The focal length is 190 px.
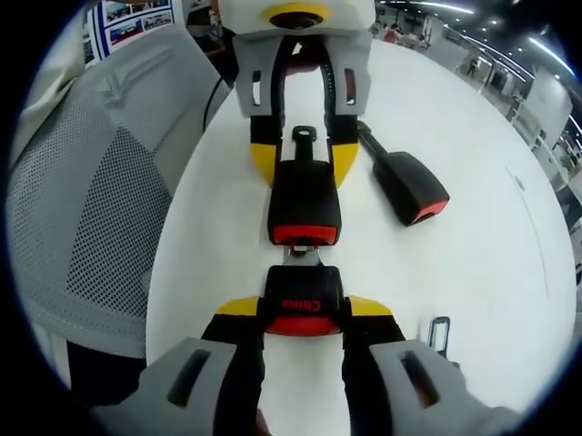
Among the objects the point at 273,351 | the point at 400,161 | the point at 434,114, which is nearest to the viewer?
the point at 273,351

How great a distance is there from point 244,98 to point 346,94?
2.95 inches

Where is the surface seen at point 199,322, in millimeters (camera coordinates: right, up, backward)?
(-74, -79, -118)

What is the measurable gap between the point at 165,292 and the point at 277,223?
0.374ft

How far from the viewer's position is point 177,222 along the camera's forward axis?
0.529 ft

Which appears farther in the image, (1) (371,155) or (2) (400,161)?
(1) (371,155)

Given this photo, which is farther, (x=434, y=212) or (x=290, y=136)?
(x=290, y=136)

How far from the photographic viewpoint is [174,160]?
356 millimetres

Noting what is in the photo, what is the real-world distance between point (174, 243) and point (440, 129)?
0.445 meters

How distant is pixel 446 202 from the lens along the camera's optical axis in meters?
0.139

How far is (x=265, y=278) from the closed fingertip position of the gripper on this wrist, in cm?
3.4

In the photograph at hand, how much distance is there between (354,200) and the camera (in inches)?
6.88

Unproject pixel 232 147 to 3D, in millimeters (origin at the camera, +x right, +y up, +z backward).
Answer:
(-78, 85, -215)

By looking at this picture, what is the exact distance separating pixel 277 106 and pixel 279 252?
0.362 ft

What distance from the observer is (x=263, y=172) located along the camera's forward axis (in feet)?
0.518

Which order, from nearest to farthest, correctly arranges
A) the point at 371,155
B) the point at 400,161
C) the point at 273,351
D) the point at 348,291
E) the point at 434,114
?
the point at 273,351 → the point at 348,291 → the point at 400,161 → the point at 371,155 → the point at 434,114

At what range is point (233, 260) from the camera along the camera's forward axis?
0.145 m

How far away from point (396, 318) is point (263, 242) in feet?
0.406

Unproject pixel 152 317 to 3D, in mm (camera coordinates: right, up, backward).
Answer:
(-124, -85, -114)

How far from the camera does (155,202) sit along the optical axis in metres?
0.308

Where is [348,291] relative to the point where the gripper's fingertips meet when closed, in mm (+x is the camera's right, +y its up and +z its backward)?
(35, 7, -7)

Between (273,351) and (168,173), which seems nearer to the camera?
(273,351)

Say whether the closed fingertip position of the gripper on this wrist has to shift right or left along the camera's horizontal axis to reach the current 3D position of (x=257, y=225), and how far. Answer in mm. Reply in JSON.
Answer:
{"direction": "left", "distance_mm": 37}

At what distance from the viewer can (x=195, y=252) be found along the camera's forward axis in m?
0.147

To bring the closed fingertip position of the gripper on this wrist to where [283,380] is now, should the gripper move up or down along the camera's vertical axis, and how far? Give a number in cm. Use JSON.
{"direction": "down", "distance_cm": 5.1}

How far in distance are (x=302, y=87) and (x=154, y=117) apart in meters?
0.303

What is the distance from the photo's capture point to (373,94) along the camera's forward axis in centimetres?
30.3
